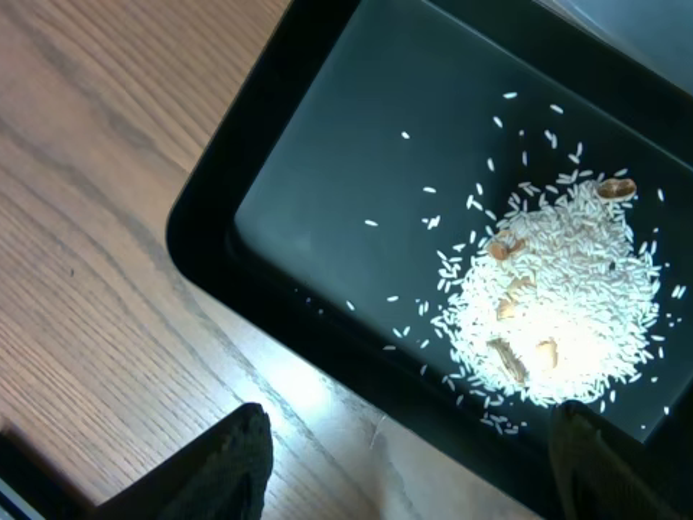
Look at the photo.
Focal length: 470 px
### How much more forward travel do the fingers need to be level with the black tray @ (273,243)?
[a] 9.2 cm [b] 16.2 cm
[b] 16.2 cm

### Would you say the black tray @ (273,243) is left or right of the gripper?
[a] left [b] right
[a] left

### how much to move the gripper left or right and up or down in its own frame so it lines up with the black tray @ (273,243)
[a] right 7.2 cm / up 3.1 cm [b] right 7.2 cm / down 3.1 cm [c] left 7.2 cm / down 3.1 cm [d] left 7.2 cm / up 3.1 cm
[c] left 7.2 cm / down 3.1 cm

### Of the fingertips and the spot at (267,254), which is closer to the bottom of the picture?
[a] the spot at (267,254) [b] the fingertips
[b] the fingertips

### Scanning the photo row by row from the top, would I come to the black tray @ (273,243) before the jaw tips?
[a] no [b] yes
[b] yes

